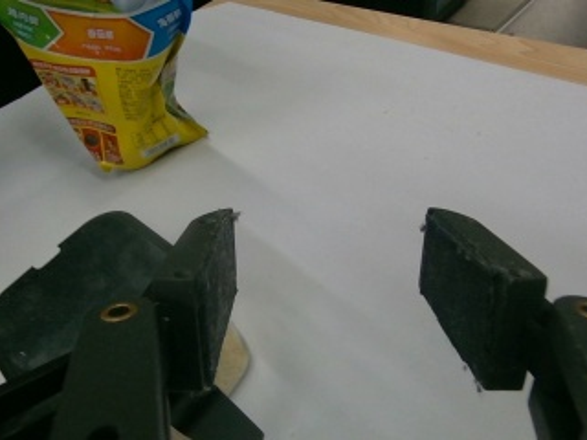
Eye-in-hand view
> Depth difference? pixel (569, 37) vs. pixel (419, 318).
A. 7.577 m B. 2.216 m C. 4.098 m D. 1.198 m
D
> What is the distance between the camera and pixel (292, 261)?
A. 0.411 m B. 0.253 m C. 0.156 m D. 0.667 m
B
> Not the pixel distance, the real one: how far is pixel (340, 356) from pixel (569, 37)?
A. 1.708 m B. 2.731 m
A
